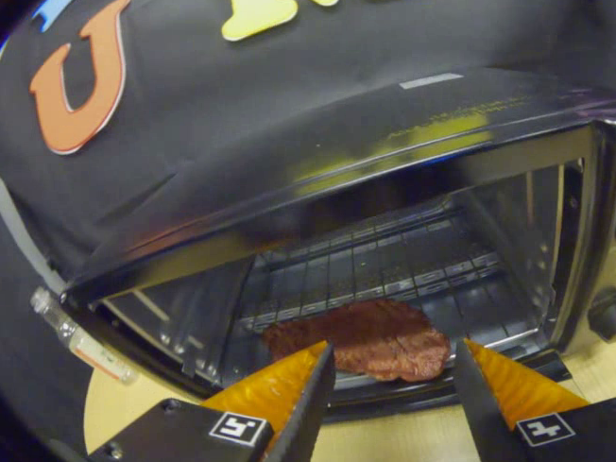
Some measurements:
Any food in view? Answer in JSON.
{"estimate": true}
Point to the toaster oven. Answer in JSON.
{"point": [448, 167]}
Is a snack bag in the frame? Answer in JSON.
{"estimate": false}
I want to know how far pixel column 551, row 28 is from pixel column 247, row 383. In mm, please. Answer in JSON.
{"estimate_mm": 639}
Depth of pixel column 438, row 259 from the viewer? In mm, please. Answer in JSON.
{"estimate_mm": 229}
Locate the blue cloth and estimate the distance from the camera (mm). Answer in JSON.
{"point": null, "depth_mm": null}
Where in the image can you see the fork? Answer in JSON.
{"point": null}
